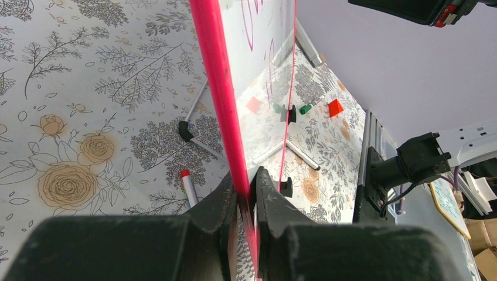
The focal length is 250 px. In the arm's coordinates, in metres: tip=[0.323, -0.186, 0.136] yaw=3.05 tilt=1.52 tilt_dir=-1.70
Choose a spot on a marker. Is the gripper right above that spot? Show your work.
Marker: at (185, 172)
Going straight down, the gripper lands at: (246, 174)
Gap right in the picture ~ 0.011 m (as if seen from straight overhead; perspective puts the point's pixel left of the landing spot)
Gap up in the picture ~ 0.060 m
Picture right, in the arm's axes = (cos(yaw), sin(yaw)) = (cos(3.05), sin(3.05)) = (-0.996, 0.091)
Picture up, in the arm's axes = (-sin(yaw), cos(yaw)) = (-0.091, -0.996)
Move = gap right * picture right + gap up * picture up = 0.011 * (-0.996, 0.091) + 0.060 * (-0.091, -0.996) = (-0.016, -0.059) m
Goal = tip + move = (0.323, -0.186) + (-0.016, -0.059) = (0.307, -0.245) m
Distance to move = sqrt((-0.016)**2 + (-0.059)**2) = 0.061 m
Lined up (within 0.02 m)? 0.061 >= 0.02, so no
